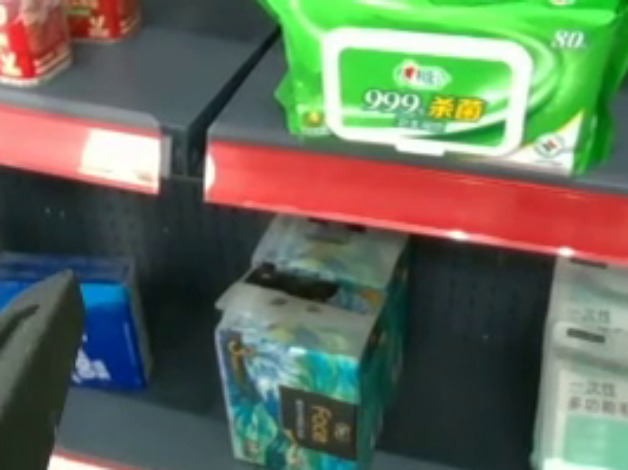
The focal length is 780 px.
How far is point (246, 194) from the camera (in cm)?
49.9
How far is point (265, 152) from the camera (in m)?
0.487
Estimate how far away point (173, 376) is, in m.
0.874
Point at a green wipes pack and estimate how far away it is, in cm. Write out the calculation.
Position in the image: (452, 57)
Edges: (288, 57), (623, 70)
Apparent span = √((623 − 288)² + (70 − 57)²) = 335 px
Physical span ≈ 18.6 cm
Depth = focal length × physical span / apparent span = 780 × 18.6 / 335 = 43.3 cm
